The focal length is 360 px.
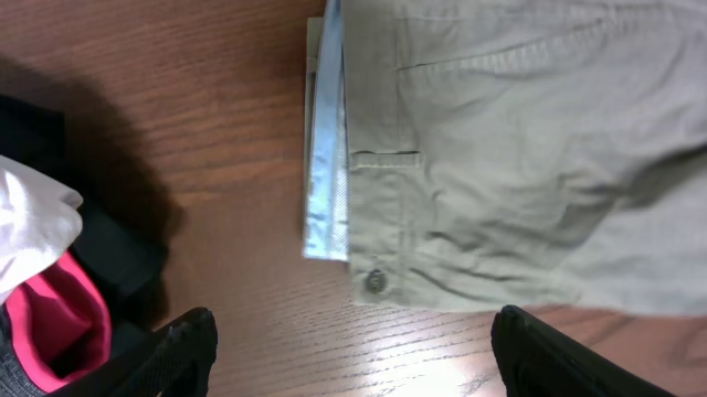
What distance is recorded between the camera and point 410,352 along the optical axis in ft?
0.91

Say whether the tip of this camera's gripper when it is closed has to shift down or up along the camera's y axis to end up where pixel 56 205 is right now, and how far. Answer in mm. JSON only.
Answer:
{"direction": "up", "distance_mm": 30}

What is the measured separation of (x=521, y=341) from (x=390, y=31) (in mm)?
229

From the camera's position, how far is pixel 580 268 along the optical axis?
0.27 m

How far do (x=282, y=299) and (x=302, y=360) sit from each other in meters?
0.05

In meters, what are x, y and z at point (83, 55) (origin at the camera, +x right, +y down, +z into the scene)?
(-0.208, -0.109, 0.270)

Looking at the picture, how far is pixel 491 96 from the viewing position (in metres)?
0.26

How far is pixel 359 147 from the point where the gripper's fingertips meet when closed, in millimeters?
171

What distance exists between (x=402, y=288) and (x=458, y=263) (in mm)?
46

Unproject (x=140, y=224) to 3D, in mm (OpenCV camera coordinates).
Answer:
(-164, 19, 272)

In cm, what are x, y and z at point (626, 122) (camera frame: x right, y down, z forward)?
(20.0, -5.6, 26.3)

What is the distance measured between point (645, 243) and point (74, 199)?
15.07 inches

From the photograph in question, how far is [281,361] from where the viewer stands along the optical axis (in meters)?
0.28

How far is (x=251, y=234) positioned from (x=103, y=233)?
94 mm

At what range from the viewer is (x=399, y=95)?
0.25 meters

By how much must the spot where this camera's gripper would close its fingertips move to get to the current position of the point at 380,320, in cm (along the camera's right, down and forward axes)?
(2.0, 6.0, 18.1)

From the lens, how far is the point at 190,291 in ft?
0.90

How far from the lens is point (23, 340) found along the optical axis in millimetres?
169

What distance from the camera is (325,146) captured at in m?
0.25

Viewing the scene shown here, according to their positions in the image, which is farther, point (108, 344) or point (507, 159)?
point (507, 159)

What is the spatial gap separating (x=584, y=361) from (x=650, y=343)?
301 mm

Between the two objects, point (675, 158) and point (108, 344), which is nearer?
point (108, 344)

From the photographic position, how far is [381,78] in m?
0.25

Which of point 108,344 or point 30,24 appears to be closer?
point 108,344

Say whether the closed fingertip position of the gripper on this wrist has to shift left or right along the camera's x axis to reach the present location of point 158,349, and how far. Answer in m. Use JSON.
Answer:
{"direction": "left", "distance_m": 0.037}
